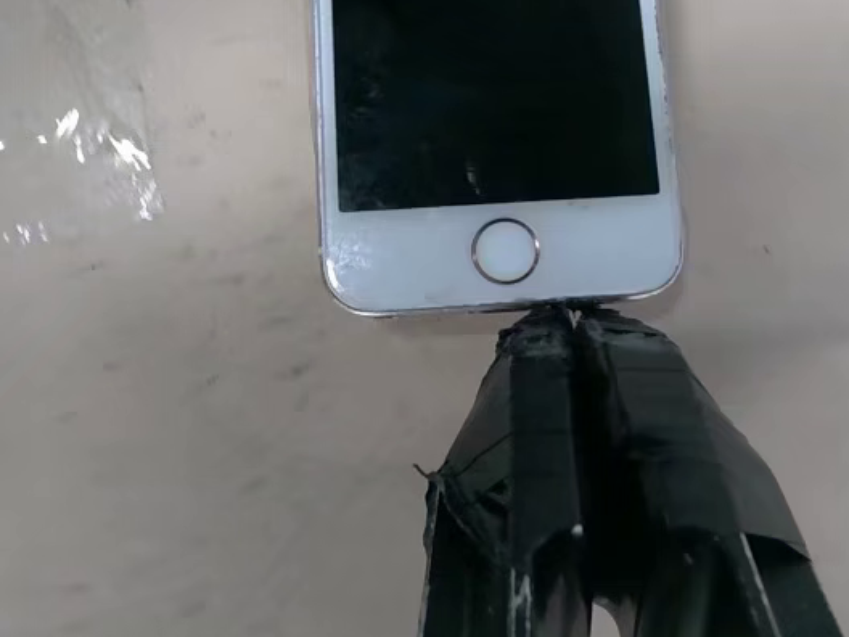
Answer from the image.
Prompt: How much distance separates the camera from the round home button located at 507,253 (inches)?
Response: around 3.9 in

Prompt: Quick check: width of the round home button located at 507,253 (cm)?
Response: around 1.0 cm

